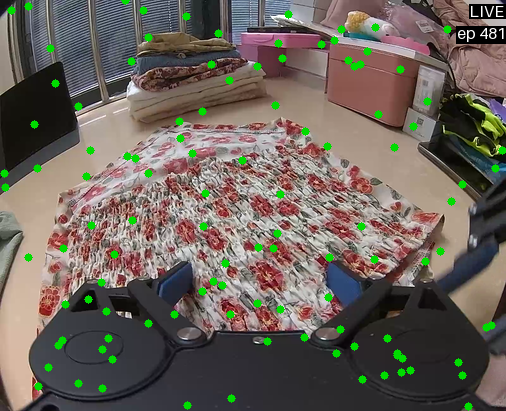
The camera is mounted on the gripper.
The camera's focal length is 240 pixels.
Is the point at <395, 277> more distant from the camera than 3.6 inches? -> yes
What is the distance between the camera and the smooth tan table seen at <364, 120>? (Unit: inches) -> 14
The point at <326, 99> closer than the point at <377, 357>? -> no
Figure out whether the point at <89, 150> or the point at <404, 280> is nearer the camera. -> point at <404, 280>
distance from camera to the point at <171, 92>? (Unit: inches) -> 13
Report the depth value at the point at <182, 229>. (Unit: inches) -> 7
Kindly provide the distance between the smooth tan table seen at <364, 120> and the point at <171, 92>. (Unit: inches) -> 13
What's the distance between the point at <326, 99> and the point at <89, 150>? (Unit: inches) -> 18
